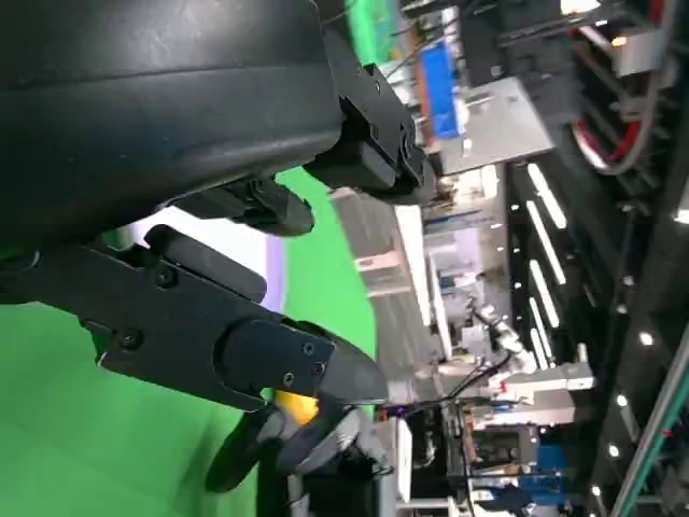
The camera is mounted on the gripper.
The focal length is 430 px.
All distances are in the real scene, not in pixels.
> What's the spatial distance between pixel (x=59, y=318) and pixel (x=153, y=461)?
approx. 3.9 inches
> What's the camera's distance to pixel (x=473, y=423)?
approx. 123.6 inches
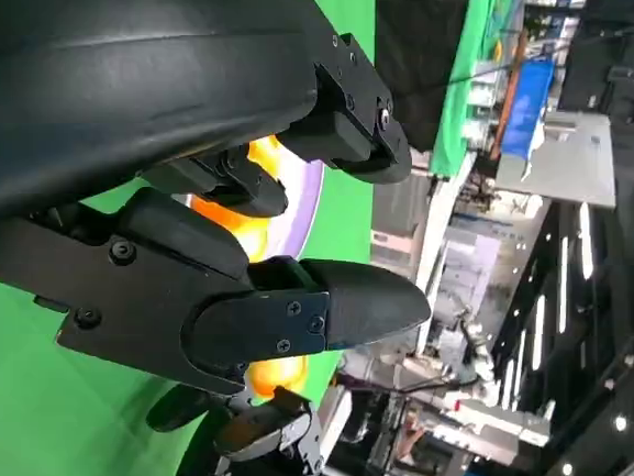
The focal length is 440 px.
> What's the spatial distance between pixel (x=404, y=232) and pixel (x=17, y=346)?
approx. 51.9 inches
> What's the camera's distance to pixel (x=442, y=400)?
approx. 102.4 inches
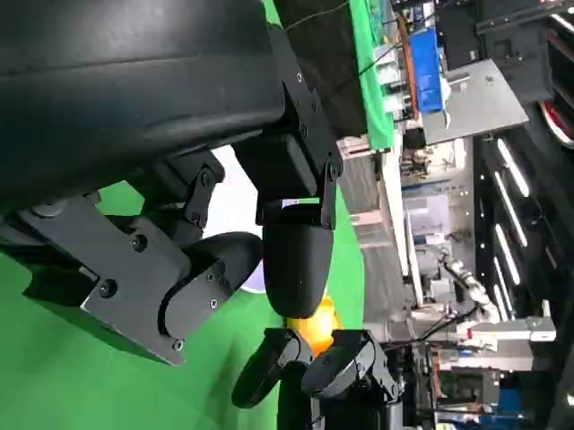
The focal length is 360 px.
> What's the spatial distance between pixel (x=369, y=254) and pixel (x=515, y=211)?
approx. 83.8 inches
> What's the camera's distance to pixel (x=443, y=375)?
approx. 117.4 inches
